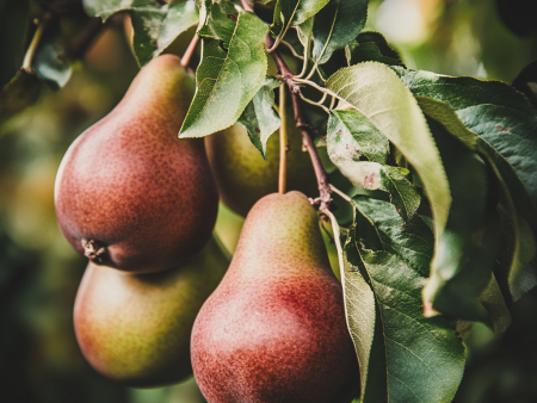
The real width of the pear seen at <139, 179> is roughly seven centimetres.
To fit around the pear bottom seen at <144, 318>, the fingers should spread seven centimetres.
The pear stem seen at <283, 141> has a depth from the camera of thirty-one centimetres.
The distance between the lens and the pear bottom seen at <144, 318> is thirty-four centimetres.
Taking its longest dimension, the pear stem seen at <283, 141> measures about five centimetres.
